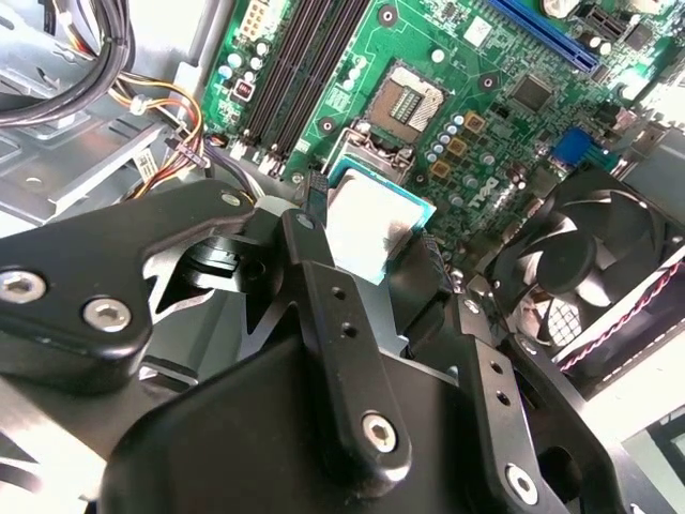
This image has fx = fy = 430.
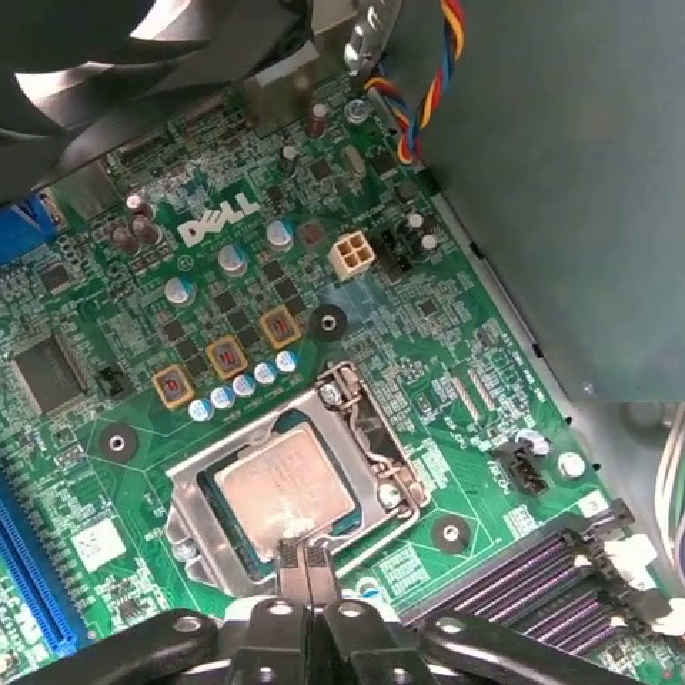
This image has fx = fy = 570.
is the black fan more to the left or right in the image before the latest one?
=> right
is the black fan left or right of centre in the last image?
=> left
